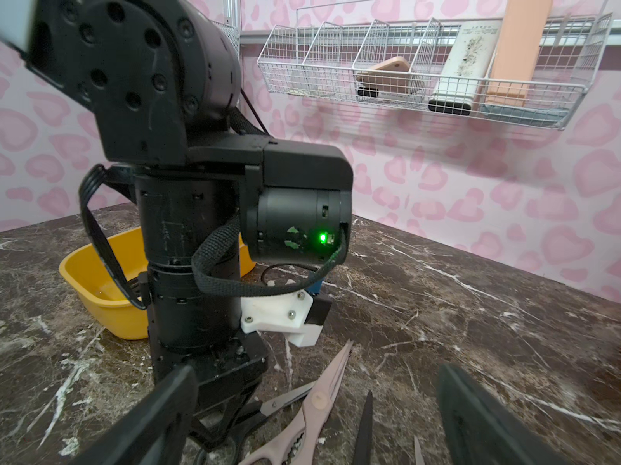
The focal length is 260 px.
Q: What forward distance along the tool axis separates the fingertips from the black scissors at (257, 412) in inches? Roughly is fine.
A: 3
Q: What's the move from fingertips to the small scissors at (290, 448), per gripper axis in inches? Roughly is fine. Use signs: + is left and up and forward.
A: 1, -7, 2
Q: What planar nudge makes the fingers point straight at the black scissors at (257, 412) in inches? Roughly is fine. Use signs: + is left and up.
A: 2, -7
